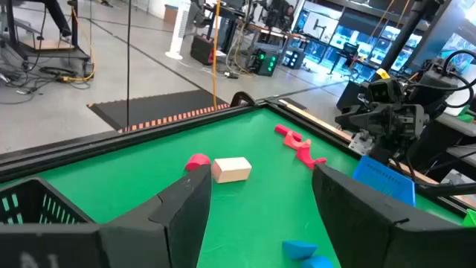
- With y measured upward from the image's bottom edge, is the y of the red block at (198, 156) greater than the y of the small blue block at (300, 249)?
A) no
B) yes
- B
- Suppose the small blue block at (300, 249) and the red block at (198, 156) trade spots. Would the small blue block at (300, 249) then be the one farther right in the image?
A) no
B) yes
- A
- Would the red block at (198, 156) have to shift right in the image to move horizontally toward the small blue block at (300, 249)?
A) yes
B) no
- A
